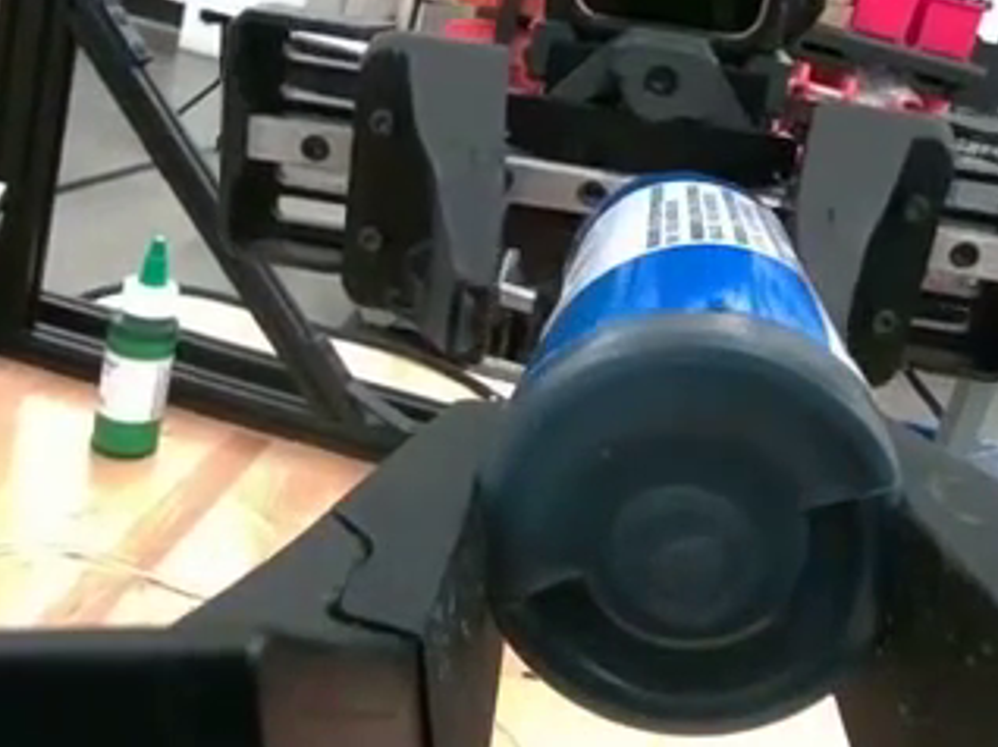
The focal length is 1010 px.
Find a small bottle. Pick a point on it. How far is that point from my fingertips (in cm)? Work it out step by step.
Where the fingertips would meet: at (651, 424), depth ≈ 10.9 cm
Small bottle: at (145, 309), depth ≈ 52.8 cm
Ahead = object depth − fingertip depth = 52.8 − 10.9 = 41.9 cm
Right of the fingertips ≈ -22.5 cm
Down from the fingertips ≈ 1.2 cm
Straight-line distance = √(ahead² + right² + down²) = √(41.9² + (-22.5)² + 1.2²) = 47.6 cm
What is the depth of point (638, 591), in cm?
8.0
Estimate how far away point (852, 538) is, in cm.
8.1
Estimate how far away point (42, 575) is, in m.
0.43
